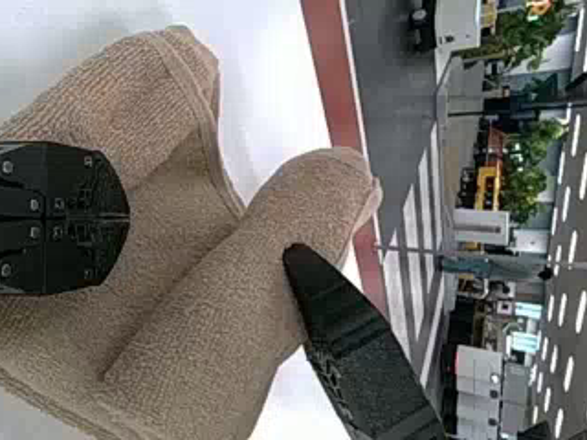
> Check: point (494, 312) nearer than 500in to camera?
Yes.
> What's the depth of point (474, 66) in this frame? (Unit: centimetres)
870.8cm.
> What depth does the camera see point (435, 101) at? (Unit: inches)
242.7in.
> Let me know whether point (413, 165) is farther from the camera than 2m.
Yes.
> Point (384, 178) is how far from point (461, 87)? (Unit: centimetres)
523.7cm.
